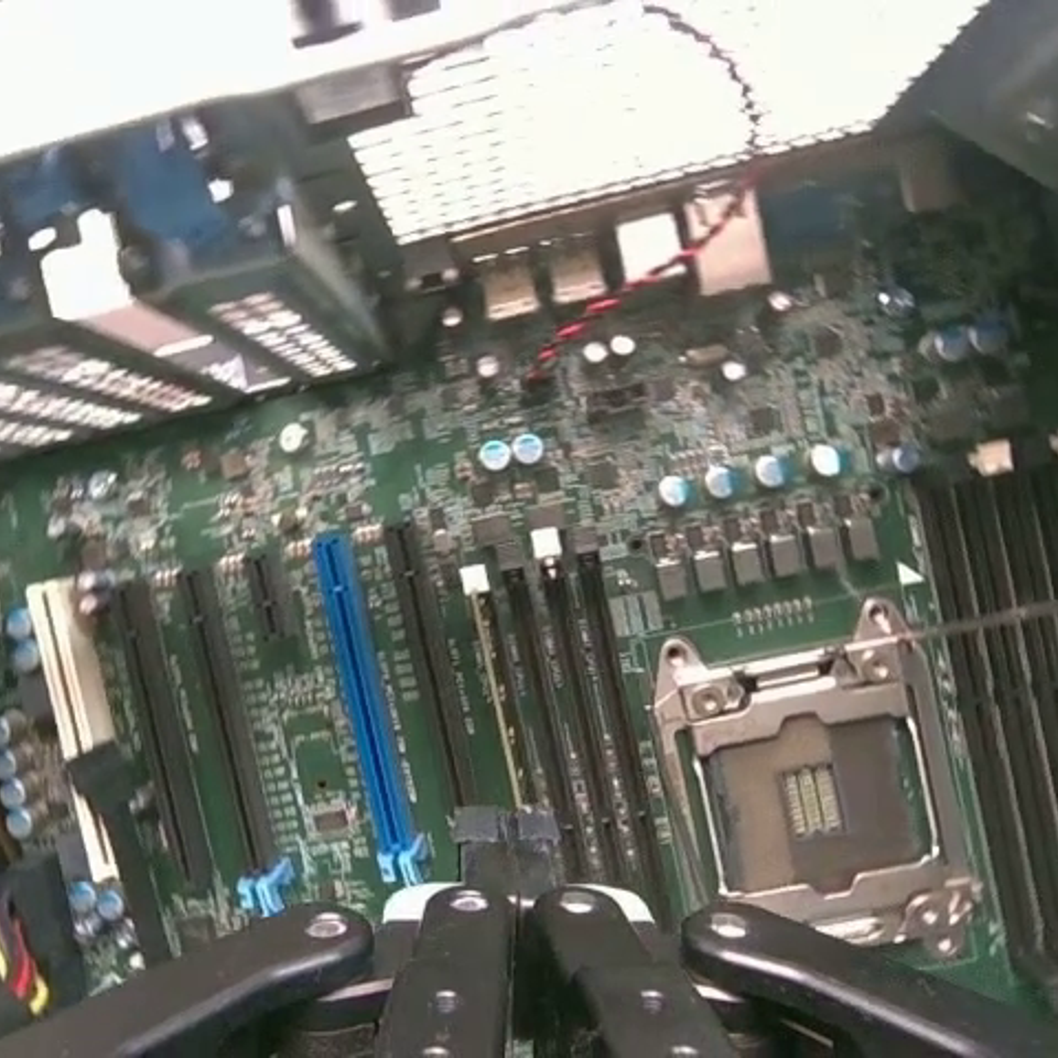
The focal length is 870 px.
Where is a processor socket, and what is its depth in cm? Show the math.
Position in the image: (807, 772)
Opposite edges: (674, 823), (951, 769)
Span in the image = sqrt((951 - 674)^2 + (823 - 769)^2) = 282 px
True span ≈ 7.7 cm
Depth = focal length * true span / span in the image = 870 * 7.7 / 282 = 23.8 cm
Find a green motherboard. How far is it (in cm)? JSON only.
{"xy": [391, 600], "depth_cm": 24.8}
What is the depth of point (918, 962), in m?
0.241
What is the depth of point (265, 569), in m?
0.240
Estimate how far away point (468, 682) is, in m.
0.247
